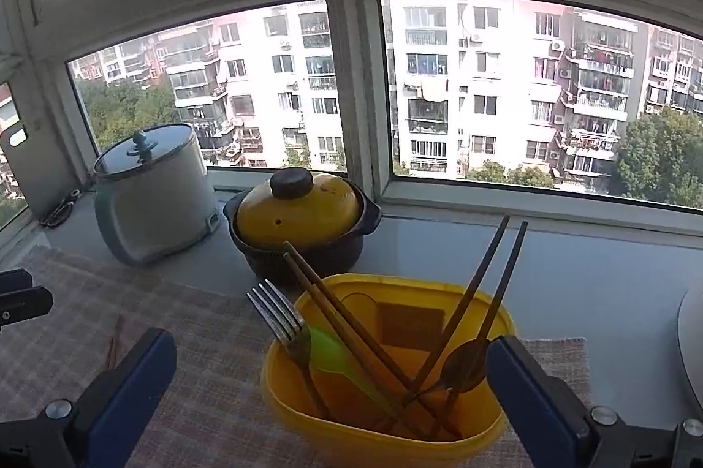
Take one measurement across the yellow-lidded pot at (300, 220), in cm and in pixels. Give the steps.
Real span ≈ 15.8 cm
Edge pixels: (248, 261), (359, 190)
Span in pixels = √((359 - 248)² + (261 - 190)²) = 132 px
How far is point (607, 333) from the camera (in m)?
0.321
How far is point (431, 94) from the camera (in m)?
0.483
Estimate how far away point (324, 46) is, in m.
0.487
